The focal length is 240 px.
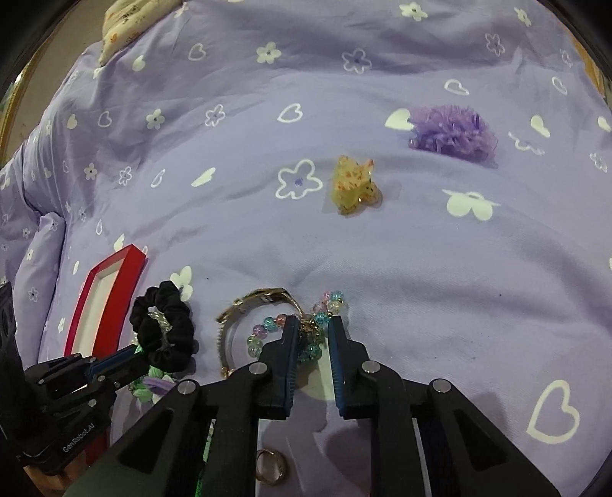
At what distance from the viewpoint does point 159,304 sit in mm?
159

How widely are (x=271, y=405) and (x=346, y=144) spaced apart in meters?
0.226

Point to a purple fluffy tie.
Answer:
[451,131]

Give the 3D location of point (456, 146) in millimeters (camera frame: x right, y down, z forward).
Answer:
(116, -93, 146)

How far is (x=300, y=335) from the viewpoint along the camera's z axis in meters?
0.120

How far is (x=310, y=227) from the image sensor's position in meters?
0.172

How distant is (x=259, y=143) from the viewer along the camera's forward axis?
10.19 inches

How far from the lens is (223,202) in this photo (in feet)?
0.733

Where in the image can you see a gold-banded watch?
[237, 309]

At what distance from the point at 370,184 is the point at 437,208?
5.2 cm

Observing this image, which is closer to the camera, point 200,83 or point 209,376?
point 209,376

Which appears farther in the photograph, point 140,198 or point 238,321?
point 140,198

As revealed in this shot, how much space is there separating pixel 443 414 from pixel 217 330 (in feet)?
0.477

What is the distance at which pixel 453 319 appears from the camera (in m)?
0.103

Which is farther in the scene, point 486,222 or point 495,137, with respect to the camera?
point 495,137

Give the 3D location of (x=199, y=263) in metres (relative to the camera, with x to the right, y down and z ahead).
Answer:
(-0.099, 0.001, 0.193)

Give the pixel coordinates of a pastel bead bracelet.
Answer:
[264,328]

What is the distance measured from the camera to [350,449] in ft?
0.287

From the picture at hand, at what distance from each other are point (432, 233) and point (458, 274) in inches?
1.24

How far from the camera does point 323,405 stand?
0.347ft
